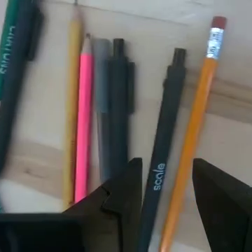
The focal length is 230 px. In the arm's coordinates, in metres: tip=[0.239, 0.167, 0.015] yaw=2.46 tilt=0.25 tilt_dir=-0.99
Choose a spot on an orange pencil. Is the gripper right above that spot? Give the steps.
Orange pencil: pixel (191, 133)
Spot straight below the gripper: (176, 144)
Gap right in the picture ≈ 0.009 m
Gap up in the picture ≈ 0.008 m
Picture right, in the arm's axes = (cos(yaw), sin(yaw)) = (cos(2.46), sin(2.46)) = (-0.777, 0.630)
Picture up, in the arm's axes = (-sin(yaw), cos(yaw)) = (-0.630, -0.777)
Move = gap right × picture right + gap up × picture up = 0.009 × (-0.777, 0.630) + 0.008 × (-0.630, -0.777) = (-0.012, -0.001) m
Goal = tip + move = (0.239, 0.167) + (-0.012, -0.001) = (0.227, 0.166) m
Length of the move = √((-0.012)² + (-0.001)²) = 0.012 m
Lined up (within 0.02 m)? 0.012 < 0.02, so yes
